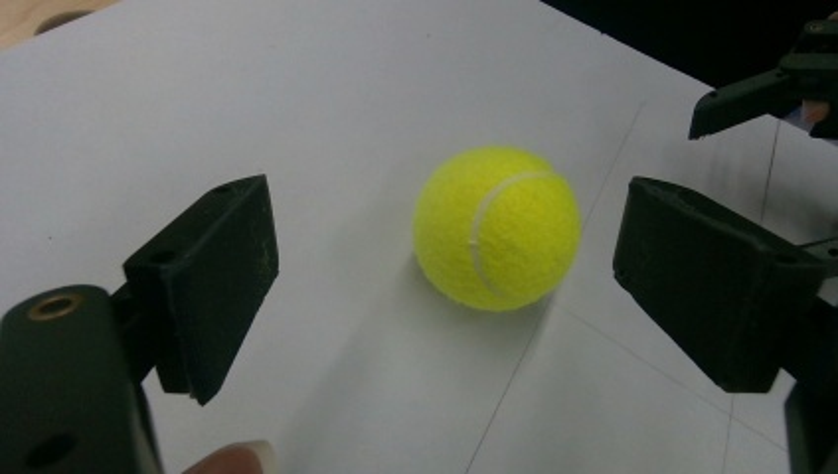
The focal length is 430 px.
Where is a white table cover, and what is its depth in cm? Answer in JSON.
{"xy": [297, 119], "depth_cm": 23.2}
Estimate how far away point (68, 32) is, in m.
0.235
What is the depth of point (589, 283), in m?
0.214
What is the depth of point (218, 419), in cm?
15.1
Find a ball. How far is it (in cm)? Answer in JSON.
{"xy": [497, 228], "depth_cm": 14.6}
